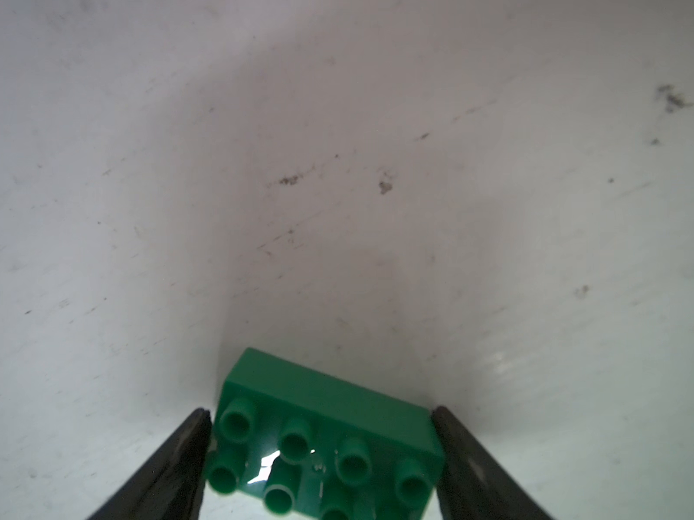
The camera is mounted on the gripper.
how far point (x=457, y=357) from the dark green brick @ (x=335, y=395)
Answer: It's about 4.1cm.
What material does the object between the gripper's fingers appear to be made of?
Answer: It appears to be made of plastic.
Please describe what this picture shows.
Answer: A green toy building brick with round studs is held between two dark gripper fingers above a pale, scuffed surface.
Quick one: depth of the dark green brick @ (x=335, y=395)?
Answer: It's 8.8cm away.
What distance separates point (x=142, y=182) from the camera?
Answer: That's 8.7cm.
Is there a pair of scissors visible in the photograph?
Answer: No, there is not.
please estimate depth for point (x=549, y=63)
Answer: I'd estimate 8.3cm.
